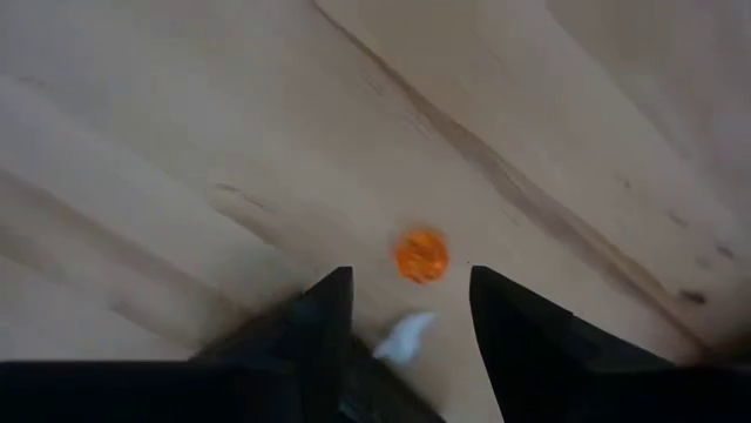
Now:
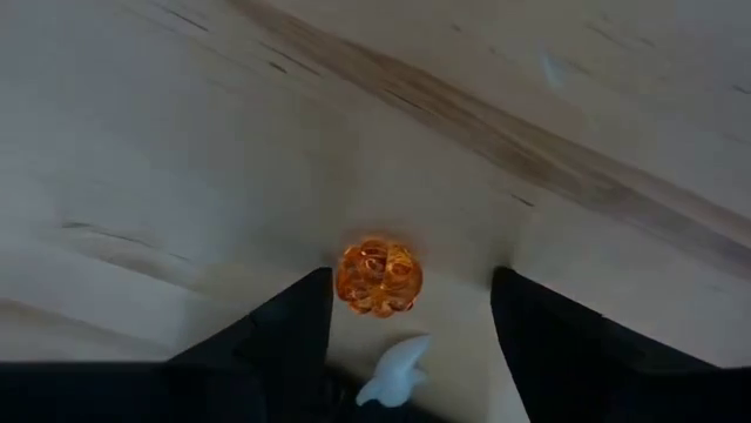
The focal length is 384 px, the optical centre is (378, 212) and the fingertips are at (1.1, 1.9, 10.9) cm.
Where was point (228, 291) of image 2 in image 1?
[304, 255]
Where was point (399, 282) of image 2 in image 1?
[432, 259]
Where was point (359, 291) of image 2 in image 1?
[405, 263]
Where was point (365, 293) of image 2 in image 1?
[412, 263]
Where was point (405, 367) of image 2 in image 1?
[412, 334]
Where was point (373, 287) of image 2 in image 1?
[415, 260]
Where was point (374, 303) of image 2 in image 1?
[417, 272]
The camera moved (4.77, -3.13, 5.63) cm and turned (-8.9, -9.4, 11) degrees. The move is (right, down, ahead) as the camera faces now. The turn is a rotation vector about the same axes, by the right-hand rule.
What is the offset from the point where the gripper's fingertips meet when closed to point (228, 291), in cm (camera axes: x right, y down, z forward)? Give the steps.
Same point in image 1: (304, 255)
Lens distortion: small
Without the rotation = (304, 255) rotated by (8.9, 9.4, -11) degrees = (372, 202)
Parallax in x = 372 - 228 = 144 px
Pixels from centre = 372 - 378 = -6 px
Depth = (focal length · move right - pixels from centre · move ahead) / parallax = (384 · 4.77 - (-6) · 5.63) / 144 = (1831.68 - (-33.78)) / 144 = 1865.46 / 144 = 13.0 cm
Right of the camera = (x - centre x) · depth / focal length = (228 - 378) · 13.0 / 384 = -5.1 cm
Down from the camera = (y - centre y) · depth / focal length = (291 - 212) · 13.0 / 384 = 2.7 cm
From the fingertips = (right, down, depth) - fingertips = (-5.1, 2.7, 13.0) - (1.1, 1.9, 10.9) = (-6.2, 0.8, 2.1) cm
If I closed now, would that point be between the fingertips? no
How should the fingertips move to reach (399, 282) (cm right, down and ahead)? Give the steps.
Same point in image 1: (432, 259)
Lens distortion: small
Without the rotation = (432, 259) rotated by (8.9, 9.4, -11) degrees = (500, 182)
Parallax in x = 500 - 399 = 101 px
Pixels from centre = 500 - 378 = 122 px
Depth = (focal length · move right - pixels from centre · move ahead) / parallax = (384 · 4.77 - 122 · 5.63) / 101 = (1831.68 - 686.86) / 101 = 1144.82 / 101 = 11.3 cm
Right of the camera = (x - centre x) · depth / focal length = (399 - 378) · 11.3 / 384 = 0.6 cm
Down from the camera = (y - centre y) · depth / focal length = (282 - 212) · 11.3 / 384 = 2.1 cm
From the fingertips = (right, down, depth) - fingertips = (0.6, 2.1, 11.3) - (1.1, 1.9, 10.9) = (-0.5, 0.2, 0.4) cm
If I closed now, would that point be between the fingertips? yes
